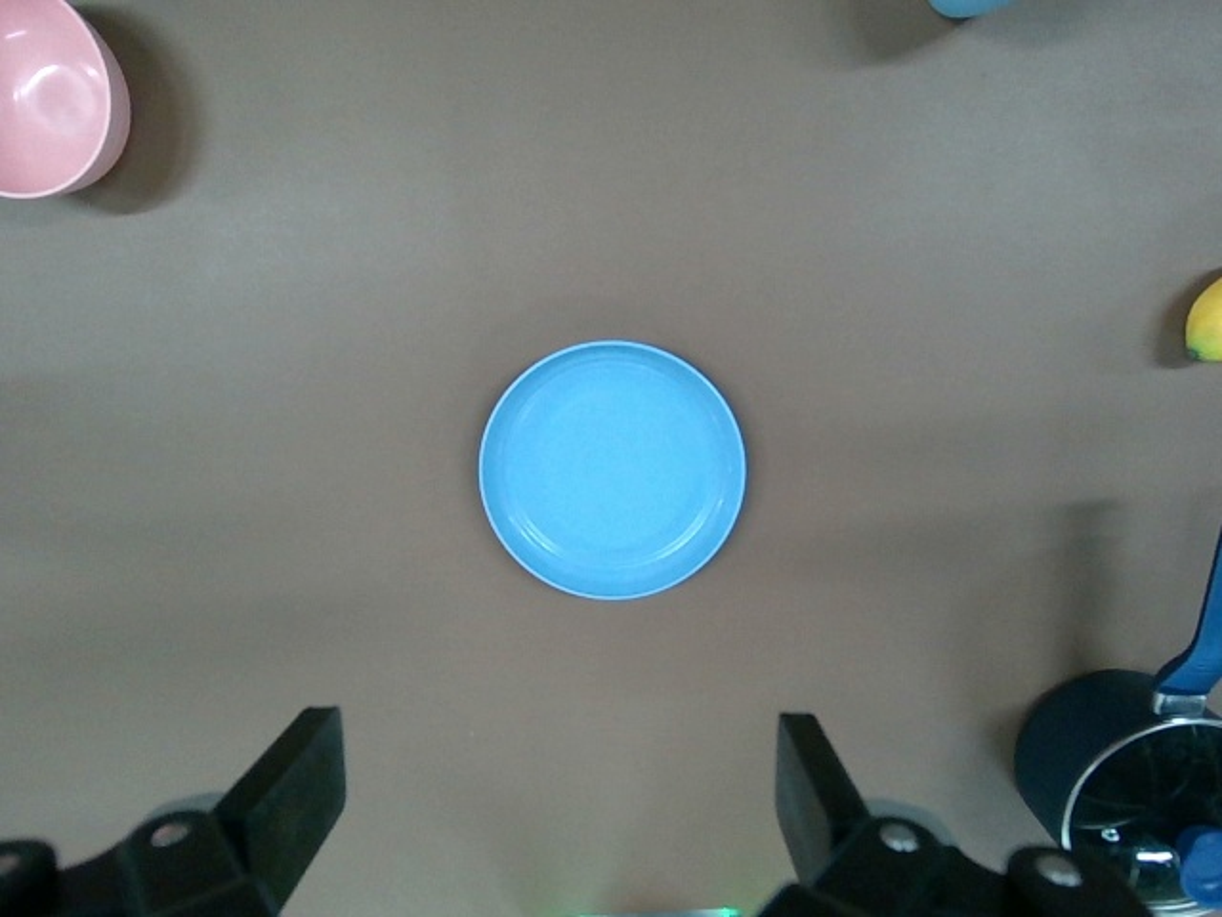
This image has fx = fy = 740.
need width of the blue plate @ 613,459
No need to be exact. roughly 8 inches
